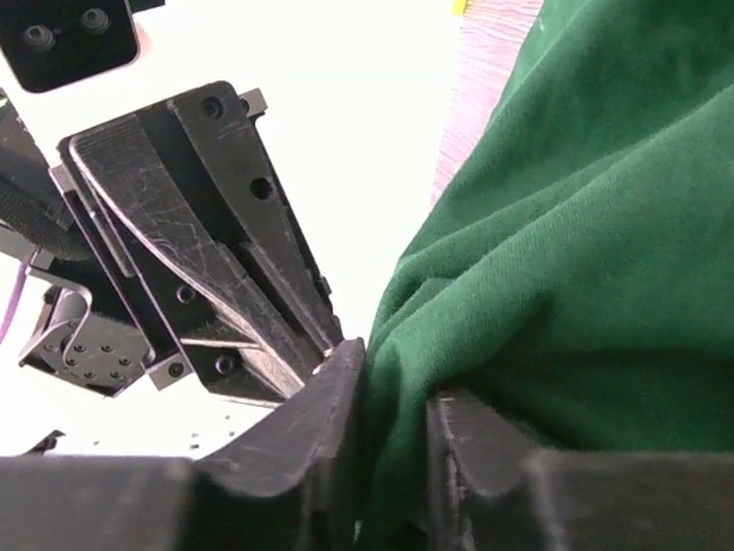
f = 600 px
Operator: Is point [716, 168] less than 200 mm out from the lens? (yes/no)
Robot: yes
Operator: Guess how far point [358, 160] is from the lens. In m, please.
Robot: Point [358, 160] sits about 0.704 m away.
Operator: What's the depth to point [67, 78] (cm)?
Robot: The camera is 20.7 cm from point [67, 78].
